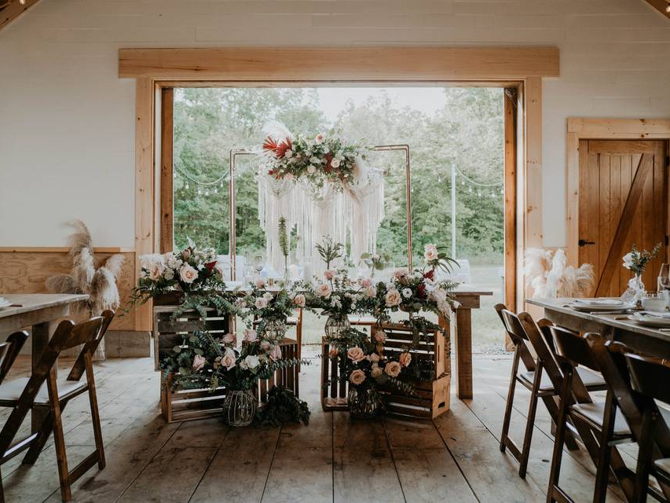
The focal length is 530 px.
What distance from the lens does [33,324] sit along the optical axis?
248cm

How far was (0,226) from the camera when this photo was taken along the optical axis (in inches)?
184

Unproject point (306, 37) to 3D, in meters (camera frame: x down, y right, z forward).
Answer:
(-1.91, -0.25, 4.71)

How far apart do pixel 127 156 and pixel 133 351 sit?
68.7 inches

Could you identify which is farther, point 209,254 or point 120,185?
point 120,185

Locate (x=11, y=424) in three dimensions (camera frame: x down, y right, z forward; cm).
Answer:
(66, -123, 199)

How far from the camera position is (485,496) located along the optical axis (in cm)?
208

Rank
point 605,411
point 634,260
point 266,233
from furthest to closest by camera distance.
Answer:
point 266,233 → point 634,260 → point 605,411

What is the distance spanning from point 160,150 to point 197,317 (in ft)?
8.13

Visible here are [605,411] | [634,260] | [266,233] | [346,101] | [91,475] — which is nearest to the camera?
[605,411]

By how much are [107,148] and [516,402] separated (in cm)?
394

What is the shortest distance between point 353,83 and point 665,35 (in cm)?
283

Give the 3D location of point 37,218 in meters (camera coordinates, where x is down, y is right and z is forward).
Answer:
(-0.30, -2.66, 4.68)

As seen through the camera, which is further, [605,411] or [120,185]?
[120,185]

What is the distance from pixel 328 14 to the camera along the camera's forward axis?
4.71 m

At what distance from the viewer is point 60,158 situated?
4709mm

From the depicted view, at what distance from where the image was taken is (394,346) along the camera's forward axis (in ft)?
9.92

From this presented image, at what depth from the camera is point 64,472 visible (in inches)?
78.0

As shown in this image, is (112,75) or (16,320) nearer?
(16,320)

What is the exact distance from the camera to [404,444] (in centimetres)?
262

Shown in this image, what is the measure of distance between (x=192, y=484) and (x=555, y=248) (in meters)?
3.77

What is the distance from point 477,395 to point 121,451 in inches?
86.6

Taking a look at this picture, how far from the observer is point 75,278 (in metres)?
4.30
